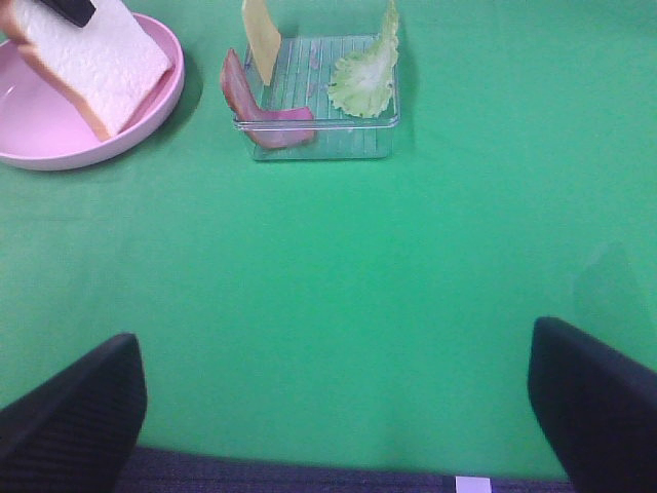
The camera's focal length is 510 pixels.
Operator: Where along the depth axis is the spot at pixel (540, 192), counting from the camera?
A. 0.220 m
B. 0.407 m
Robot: B. 0.407 m
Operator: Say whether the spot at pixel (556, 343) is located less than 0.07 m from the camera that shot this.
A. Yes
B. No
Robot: B. No
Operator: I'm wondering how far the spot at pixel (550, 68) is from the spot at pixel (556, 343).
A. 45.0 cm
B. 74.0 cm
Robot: A. 45.0 cm
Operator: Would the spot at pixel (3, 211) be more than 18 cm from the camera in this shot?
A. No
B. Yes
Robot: B. Yes
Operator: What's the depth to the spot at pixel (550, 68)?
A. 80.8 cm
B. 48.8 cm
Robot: B. 48.8 cm
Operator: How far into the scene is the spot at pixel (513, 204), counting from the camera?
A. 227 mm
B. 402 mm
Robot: B. 402 mm
